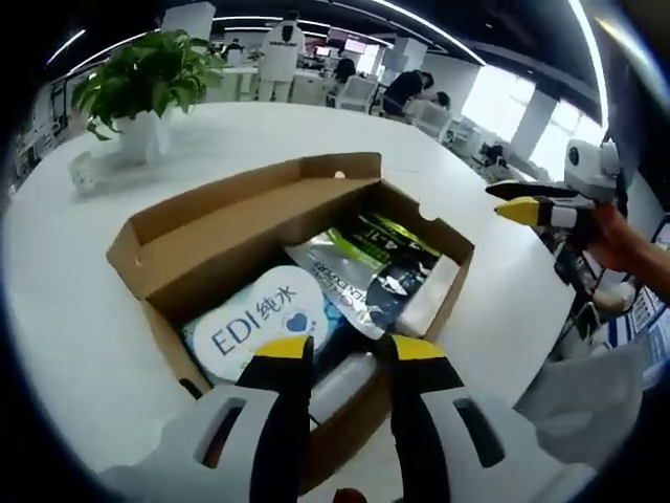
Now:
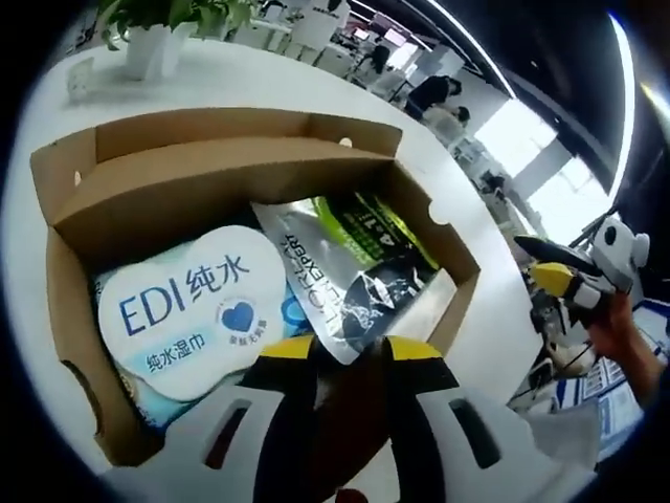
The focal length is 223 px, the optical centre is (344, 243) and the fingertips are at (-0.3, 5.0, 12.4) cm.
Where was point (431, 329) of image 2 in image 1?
[438, 306]
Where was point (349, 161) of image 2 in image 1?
[345, 196]
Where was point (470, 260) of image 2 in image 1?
[464, 241]
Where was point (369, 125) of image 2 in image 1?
[352, 156]
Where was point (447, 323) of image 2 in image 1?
[451, 297]
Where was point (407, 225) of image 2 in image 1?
[406, 228]
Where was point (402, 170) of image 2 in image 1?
[389, 186]
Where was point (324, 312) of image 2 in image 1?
[354, 308]
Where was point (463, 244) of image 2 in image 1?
[454, 231]
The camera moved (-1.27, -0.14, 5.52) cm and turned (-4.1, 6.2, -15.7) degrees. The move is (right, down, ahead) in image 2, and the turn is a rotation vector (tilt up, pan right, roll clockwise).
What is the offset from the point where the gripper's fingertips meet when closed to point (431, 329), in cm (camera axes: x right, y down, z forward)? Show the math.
Match in image 1: (438, 306)
Lens distortion: large, but it has little effect on this depth
Without the rotation = (438, 306) rotated by (4.1, -6.2, 15.7) degrees = (392, 306)
Disparity in x = 392 − 431 = -39 px
Pixels from centre = 392 − 344 = 48 px
Depth = (focal length × move right − pixels from centre × move ahead) ÷ disparity = (223 × (-1.27) − 48 × 5.52) ÷ (-39) = (-283.21 − 264.96) ÷ (-39) = -548.17 ÷ (-39) = 14.1 cm
Right of the camera ≈ 6.2 cm
Down from the camera ≈ 6.1 cm
Offset = (right, down, depth) − fingertips = (6.2, 6.1, 14.1) − (-0.3, 5.0, 12.4) = (6.5, 1.1, 1.7) cm
If I closed now, would that point be between the fingertips? no
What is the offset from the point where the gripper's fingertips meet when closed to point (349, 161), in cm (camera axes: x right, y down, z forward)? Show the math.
Match in image 1: (345, 196)
Lens distortion: too large to triangulate
Depth by eye ≈ 17.7 cm
Right of the camera ≈ 0.4 cm
Down from the camera ≈ -6.7 cm
Offset = (right, down, depth) − fingertips = (0.4, -6.7, 17.7) − (-0.3, 5.0, 12.4) = (0.7, -11.7, 5.3) cm
If I closed now, would that point be between the fingertips? no
